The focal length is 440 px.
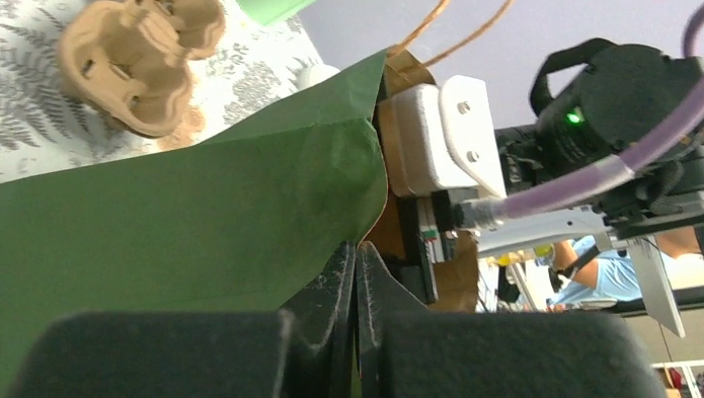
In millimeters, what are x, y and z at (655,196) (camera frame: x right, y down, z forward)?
(175, -1, 243)

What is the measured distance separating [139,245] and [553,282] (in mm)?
1604

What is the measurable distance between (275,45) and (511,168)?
49.0cm

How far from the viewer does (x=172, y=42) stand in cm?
40.4

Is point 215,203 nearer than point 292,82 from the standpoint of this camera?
Yes

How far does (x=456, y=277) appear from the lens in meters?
0.244

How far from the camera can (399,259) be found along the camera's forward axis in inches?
9.04

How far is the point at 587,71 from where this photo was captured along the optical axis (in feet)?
0.617

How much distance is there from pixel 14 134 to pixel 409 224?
0.982 ft

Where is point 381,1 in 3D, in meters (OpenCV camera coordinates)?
(0.051, -0.340, 0.738)

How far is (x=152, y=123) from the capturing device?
37.6 centimetres

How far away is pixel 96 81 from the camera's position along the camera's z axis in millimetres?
365

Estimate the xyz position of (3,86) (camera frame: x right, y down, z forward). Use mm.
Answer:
(-257, -83, 323)

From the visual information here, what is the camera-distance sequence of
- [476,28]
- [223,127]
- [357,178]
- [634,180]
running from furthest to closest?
[476,28] > [223,127] > [634,180] > [357,178]

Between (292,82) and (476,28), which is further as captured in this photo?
(476,28)

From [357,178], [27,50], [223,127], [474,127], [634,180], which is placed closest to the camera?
[357,178]

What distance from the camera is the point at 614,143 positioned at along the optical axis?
17.9cm

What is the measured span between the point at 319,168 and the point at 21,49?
12.75 inches

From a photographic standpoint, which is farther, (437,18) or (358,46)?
(358,46)

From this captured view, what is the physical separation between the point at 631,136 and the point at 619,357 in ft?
0.596

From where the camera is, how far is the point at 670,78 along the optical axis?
7.25 inches

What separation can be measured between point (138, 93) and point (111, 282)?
270 millimetres

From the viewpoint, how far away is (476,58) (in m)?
0.745
